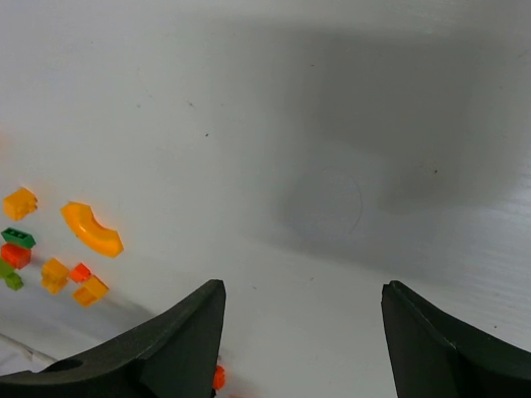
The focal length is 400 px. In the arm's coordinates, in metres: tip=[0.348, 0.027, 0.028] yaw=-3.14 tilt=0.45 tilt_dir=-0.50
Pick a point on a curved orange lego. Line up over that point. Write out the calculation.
Curved orange lego: pixel (103, 240)
Where the gripper would land: (341, 222)
Gap right in the picture ≈ -0.156 m
Gap up in the picture ≈ -0.054 m
Picture right, in the arm's axes = (cos(yaw), sin(yaw)) = (cos(-3.14), sin(-3.14)) = (-1.000, -0.002)
Picture up, in the arm's axes = (-sin(yaw), cos(yaw)) = (0.002, -1.000)
Move = gap right · picture right + gap up · picture up = -0.156 · (-1.000, -0.002) + (-0.054) · (0.002, -1.000) = (0.156, 0.054) m
New position = tip + move = (0.348, 0.027) + (0.156, 0.054) = (0.504, 0.081) m
Distance to move = √(0.156² + 0.054²) = 0.165 m
Lined up already (within 0.02 m)? 0.165 ≥ 0.02, so no
